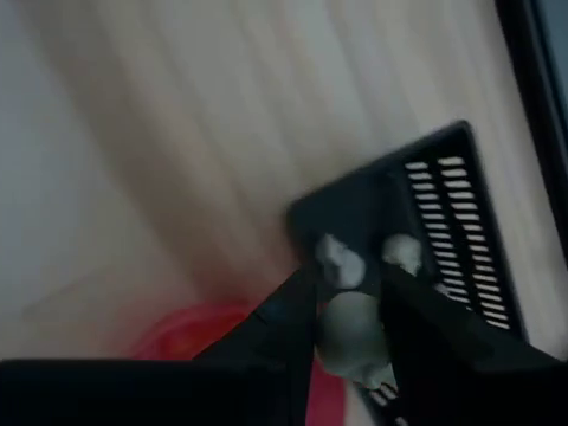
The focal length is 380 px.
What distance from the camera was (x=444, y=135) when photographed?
0.198 m

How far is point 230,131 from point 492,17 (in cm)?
21.2

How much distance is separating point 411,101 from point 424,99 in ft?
0.036

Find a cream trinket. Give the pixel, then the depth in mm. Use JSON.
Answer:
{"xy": [350, 331], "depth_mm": 94}

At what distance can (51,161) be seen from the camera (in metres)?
0.178

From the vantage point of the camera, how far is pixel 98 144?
184 millimetres

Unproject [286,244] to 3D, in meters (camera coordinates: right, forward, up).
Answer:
(0.002, 0.222, -0.018)

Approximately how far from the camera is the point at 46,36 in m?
0.174

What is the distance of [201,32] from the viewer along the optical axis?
19.7cm

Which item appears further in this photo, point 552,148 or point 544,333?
point 544,333

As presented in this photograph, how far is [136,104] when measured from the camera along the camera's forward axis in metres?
0.189

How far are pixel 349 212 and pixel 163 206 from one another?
10.5 centimetres

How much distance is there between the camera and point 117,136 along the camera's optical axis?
0.187m

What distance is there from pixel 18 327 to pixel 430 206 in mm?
225

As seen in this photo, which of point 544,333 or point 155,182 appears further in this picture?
point 544,333

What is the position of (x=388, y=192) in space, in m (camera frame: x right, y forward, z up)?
(0.066, 0.242, 0.013)

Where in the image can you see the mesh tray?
(447,225)

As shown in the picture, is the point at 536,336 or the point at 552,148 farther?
the point at 536,336

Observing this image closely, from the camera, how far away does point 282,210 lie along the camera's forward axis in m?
0.220
